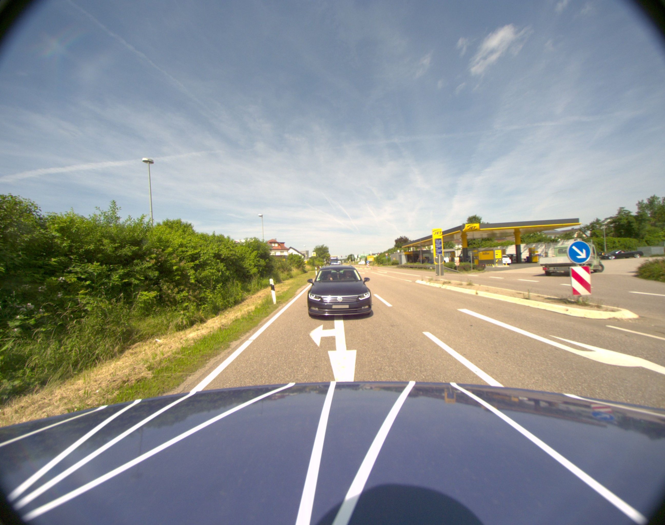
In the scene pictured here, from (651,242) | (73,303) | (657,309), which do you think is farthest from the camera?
(651,242)

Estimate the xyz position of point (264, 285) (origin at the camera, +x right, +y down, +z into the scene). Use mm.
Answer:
(-4961, 1476, 16801)

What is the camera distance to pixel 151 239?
7426mm

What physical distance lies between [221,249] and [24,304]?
8.22 metres

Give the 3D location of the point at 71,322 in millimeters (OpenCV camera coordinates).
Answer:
(-5793, 1266, 5166)

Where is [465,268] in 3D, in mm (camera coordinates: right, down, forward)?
(14723, 382, 26177)

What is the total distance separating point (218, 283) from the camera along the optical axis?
11.2 m

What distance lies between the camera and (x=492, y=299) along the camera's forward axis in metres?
8.64

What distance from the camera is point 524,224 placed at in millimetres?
32235

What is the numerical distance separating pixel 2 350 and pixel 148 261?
13.7ft

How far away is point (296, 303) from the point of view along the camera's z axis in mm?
10016

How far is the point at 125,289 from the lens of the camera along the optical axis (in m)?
7.67

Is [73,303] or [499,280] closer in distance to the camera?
[73,303]

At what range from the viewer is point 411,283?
16.7 meters

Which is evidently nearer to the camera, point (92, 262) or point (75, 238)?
point (75, 238)

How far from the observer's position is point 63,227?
595 centimetres

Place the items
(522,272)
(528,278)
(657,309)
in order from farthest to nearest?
1. (522,272)
2. (528,278)
3. (657,309)

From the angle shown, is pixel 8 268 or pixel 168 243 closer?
pixel 8 268

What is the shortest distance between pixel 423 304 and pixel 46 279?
10.8m

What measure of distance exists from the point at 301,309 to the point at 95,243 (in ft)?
21.0

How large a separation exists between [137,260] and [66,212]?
78.7 inches

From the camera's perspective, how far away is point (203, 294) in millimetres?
11085

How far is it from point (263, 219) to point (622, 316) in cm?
3362
